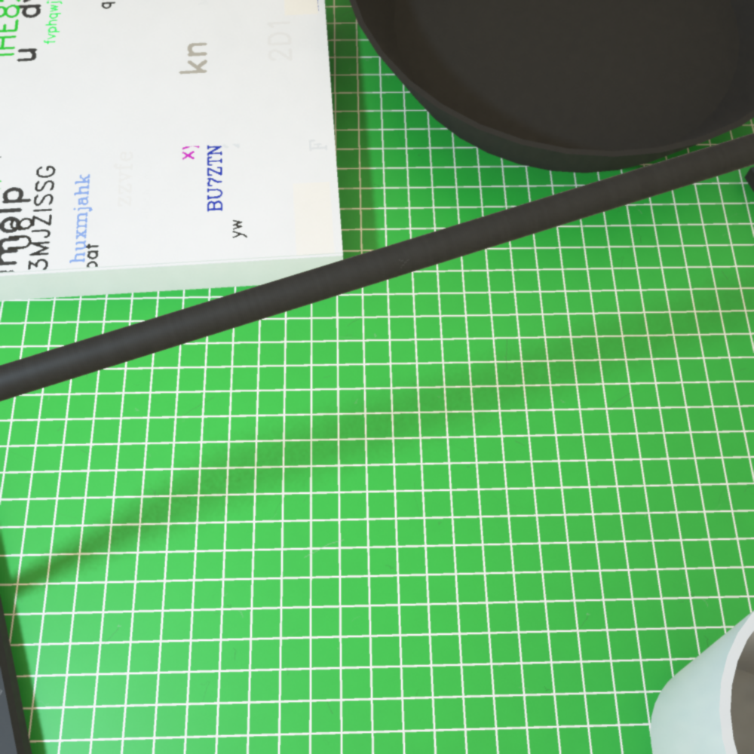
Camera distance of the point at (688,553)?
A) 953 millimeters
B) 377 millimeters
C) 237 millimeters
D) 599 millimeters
B
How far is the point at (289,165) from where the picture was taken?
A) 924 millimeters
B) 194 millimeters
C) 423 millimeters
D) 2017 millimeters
C
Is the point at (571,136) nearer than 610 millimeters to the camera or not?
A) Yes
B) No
A
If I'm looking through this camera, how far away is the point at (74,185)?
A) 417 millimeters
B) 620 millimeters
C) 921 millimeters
A
